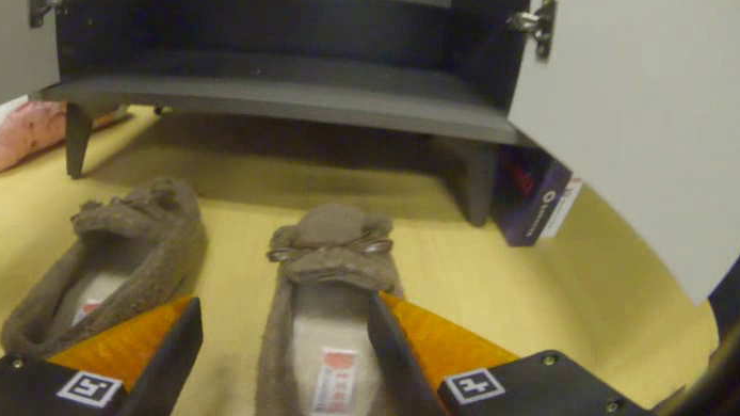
range to the dark box at (539, 195) (meters) = 0.309
the spot at (235, 309) depth from viewpoint (meters) = 0.226
the open shoe cabinet at (293, 90) z distance from camera (meters) = 0.282
lens-to-spot at (553, 200) distance (meters) = 0.314
true distance the open shoe cabinet at (293, 90) to the dark box at (539, 195) (meters) = 0.261
the spot at (85, 10) z-depth (meters) = 0.213
distance between the spot at (553, 200) and the spot at (557, 229) (meters) = 0.072
